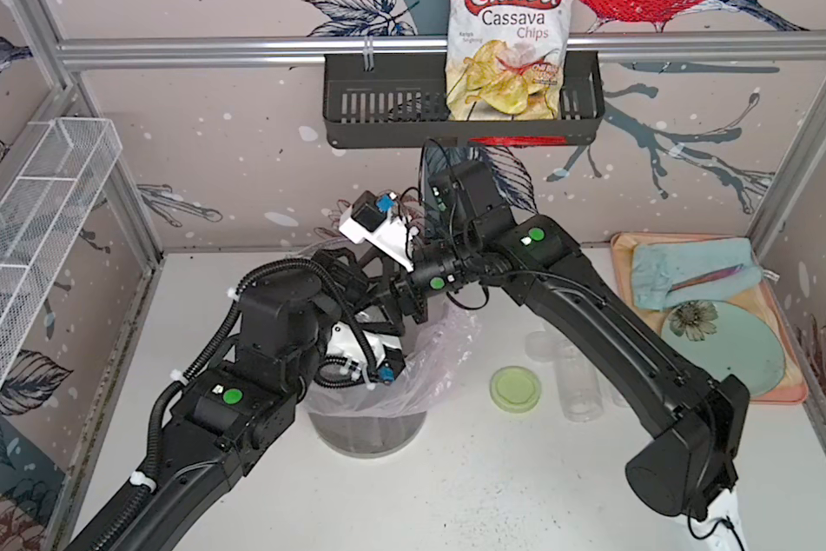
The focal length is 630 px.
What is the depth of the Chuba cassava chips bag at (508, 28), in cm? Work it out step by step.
Real span ~ 16.8 cm
Edge pixels: (448, 27), (568, 30)
Apparent span = sqrt((568 - 448)**2 + (30 - 27)**2) = 120 px
Depth = focal length * real span / apparent span = 630 * 16.8 / 120 = 88.2 cm
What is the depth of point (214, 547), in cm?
87.0
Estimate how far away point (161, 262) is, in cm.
126.8
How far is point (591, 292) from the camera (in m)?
0.593
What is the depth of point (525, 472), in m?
0.945
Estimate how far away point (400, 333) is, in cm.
70.4
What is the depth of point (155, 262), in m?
1.270
